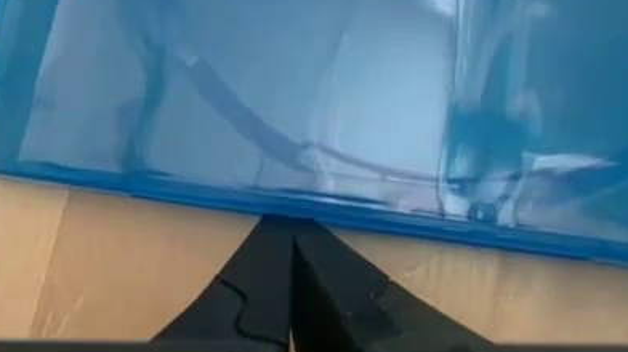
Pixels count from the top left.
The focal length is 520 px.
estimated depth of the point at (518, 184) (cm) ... 11.4
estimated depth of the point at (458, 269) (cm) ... 11.0
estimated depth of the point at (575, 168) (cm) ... 11.5
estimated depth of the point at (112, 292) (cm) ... 10.0
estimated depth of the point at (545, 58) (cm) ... 11.8
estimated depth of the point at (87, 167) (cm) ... 10.4
